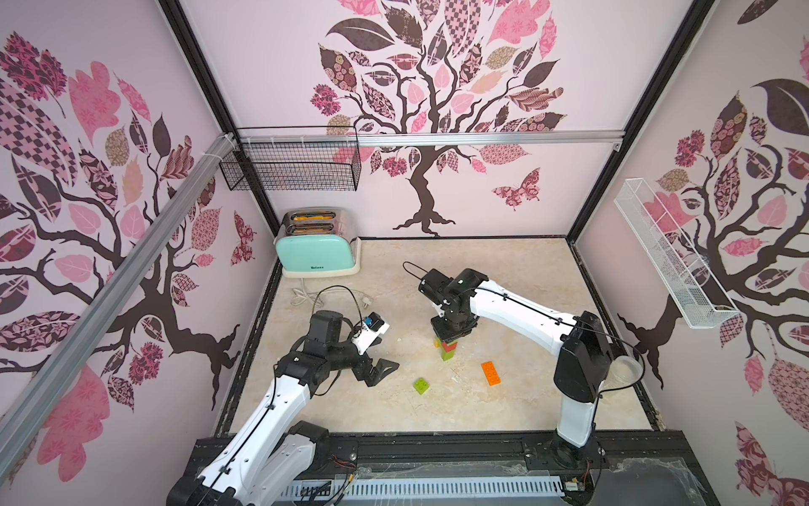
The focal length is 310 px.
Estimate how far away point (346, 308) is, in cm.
103.8
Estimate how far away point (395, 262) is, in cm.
117.9
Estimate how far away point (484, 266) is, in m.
1.148
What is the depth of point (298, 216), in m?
1.057
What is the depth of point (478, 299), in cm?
57.3
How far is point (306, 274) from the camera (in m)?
1.110
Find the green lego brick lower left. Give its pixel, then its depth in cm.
(421, 386), 85.3 cm
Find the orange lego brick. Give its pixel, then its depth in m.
(492, 376), 0.878 m
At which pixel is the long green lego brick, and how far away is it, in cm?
(447, 356), 90.4 cm
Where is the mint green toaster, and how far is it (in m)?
(319, 238), 1.010 m
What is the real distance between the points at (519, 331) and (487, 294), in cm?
8.6
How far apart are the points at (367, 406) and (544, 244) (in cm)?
89.2
